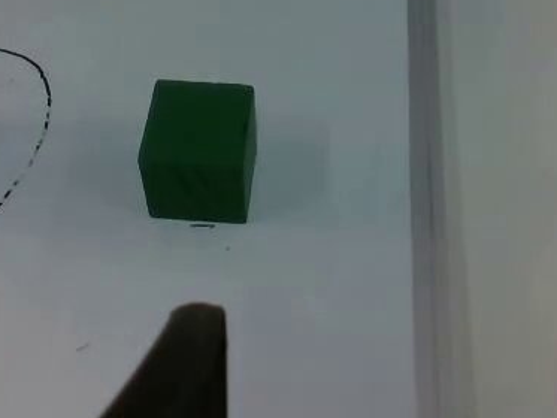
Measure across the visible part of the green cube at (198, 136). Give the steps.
Real size ≈ 6.7 cm
Edges: (193, 220), (202, 83)
Size in the image = √((202 − 193)² + (220 − 83)²) = 137 px
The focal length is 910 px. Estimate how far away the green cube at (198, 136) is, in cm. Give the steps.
Distance = focal length × real size ÷ size in the image = 910 × 6.7 ÷ 137 = 44.5 cm
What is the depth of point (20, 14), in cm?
55.3
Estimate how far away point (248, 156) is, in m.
0.430
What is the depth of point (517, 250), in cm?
43.2
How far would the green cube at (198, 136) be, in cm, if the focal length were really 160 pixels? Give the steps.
Distance = focal length × real size ÷ size in the image = 160 × 6.7 ÷ 137 = 7.8 cm
